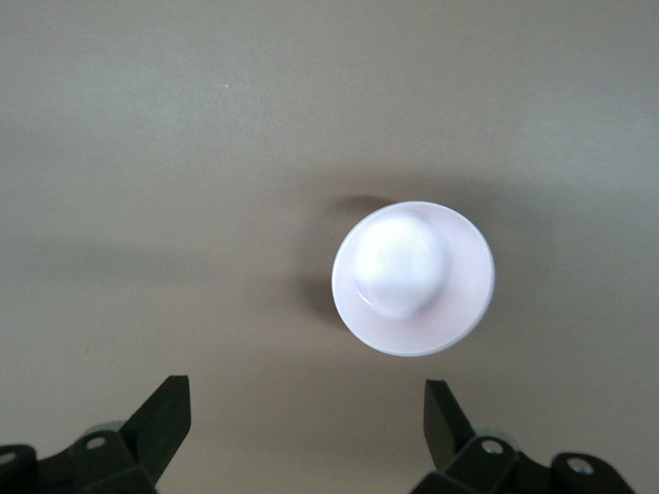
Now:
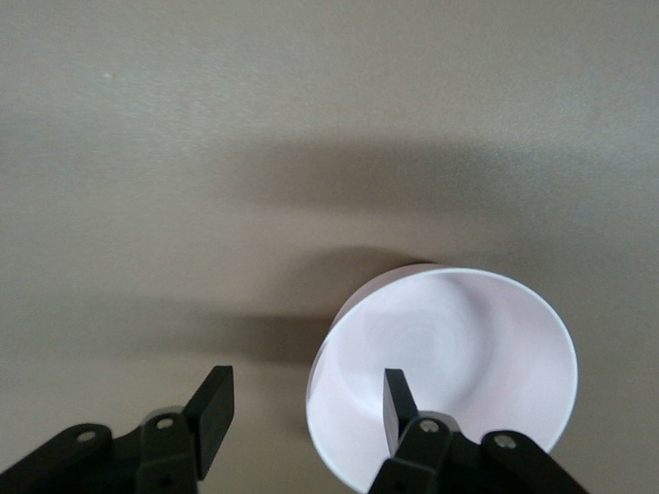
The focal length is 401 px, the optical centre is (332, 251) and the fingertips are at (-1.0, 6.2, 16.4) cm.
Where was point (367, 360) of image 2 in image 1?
[369, 272]
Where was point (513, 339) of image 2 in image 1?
[461, 258]
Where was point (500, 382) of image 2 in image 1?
[454, 286]
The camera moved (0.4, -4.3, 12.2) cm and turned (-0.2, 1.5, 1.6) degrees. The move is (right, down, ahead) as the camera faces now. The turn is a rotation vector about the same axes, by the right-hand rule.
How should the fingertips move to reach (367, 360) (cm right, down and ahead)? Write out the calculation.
Match in image 1: (369, 272)
Lens distortion: small
Without the rotation = (369, 272) rotated by (0.2, -1.5, -1.6) degrees = (359, 270)
Shift in y = 270 - 360 = -90 px
Pixels from centre = 270 - 251 = 19 px
Depth = (focal length × move down - pixels from centre × move ahead) / shift = (401 × (-4.3) - 19 × 12.2) / (-90) = (-1724.3 - 231.8) / (-90) = -1956.1 / (-90) = 21.7 cm
Right of the camera = (x - centre x) × depth / focal length = (367 - 332) × 21.7 / 401 = 1.9 cm
Down from the camera = (y - centre y) × depth / focal length = (360 - 251) × 21.7 / 401 = 5.9 cm
Offset = (right, down, depth) - fingertips = (1.9, 5.9, 21.7) - (-1.0, 6.2, 16.4) = (2.9, -0.3, 5.3) cm
If I closed now, would that point be between the fingertips? no
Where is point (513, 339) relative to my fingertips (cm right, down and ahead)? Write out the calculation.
Match in image 1: (461, 258)
Lens distortion: small
Without the rotation = (461, 258) rotated by (0.2, -1.5, -1.6) degrees = (450, 253)
Shift in y = 253 - 339 = -86 px
Pixels from centre = 253 - 251 = 2 px
Depth = (focal length × move down - pixels from centre × move ahead) / shift = (401 × (-4.3) - 2 × 12.2) / (-86) = (-1724.3 - 24.4) / (-86) = -1748.7 / (-86) = 20.3 cm
Right of the camera = (x - centre x) × depth / focal length = (513 - 332) × 20.3 / 401 = 9.2 cm
Down from the camera = (y - centre y) × depth / focal length = (339 - 251) × 20.3 / 401 = 4.5 cm
Offset = (right, down, depth) - fingertips = (9.2, 4.5, 20.3) - (-1.0, 6.2, 16.4) = (10.2, -1.7, 3.9) cm
If I closed now, would that point be between the fingertips? no
